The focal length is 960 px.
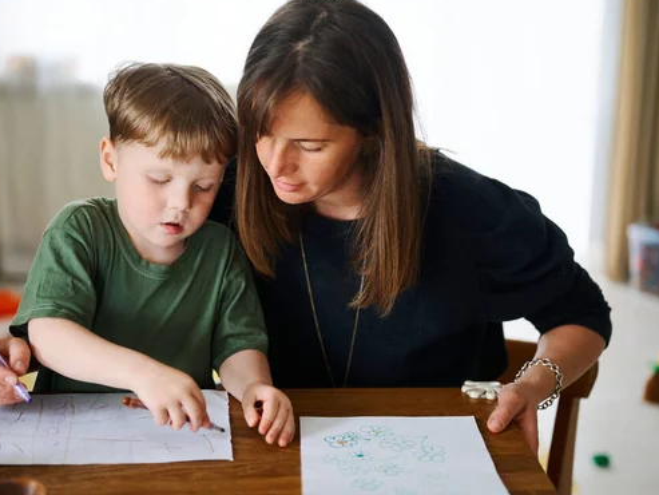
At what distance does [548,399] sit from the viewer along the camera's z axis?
126cm

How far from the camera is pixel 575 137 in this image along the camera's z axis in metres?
4.14

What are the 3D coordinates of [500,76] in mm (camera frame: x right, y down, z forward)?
(720, -718, 4039)

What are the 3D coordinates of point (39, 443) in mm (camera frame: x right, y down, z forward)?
(-316, 214, 1038)

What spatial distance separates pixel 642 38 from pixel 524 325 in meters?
1.33

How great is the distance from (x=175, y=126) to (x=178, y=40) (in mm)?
2778

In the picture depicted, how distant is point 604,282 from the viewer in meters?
4.14

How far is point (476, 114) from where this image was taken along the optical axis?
161 inches

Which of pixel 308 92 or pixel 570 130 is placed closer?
pixel 308 92

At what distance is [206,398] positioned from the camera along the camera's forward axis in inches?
46.6

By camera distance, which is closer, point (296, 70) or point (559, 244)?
point (296, 70)

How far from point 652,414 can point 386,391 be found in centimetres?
187

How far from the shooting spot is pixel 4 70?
12.4 feet

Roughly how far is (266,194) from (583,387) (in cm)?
54

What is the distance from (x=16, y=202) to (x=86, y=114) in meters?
0.46

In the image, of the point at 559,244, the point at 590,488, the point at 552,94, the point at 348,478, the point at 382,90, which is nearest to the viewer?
the point at 348,478

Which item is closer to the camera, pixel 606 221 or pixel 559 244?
pixel 559 244

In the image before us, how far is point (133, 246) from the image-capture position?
1238 millimetres

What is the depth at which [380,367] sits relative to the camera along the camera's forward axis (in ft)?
4.64

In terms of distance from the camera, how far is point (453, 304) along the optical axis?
4.62 feet

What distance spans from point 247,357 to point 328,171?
0.85 feet

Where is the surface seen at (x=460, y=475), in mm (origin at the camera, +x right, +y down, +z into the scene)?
(138, 241, 1013)

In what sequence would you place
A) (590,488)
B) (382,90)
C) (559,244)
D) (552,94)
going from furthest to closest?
(552,94) → (590,488) → (559,244) → (382,90)
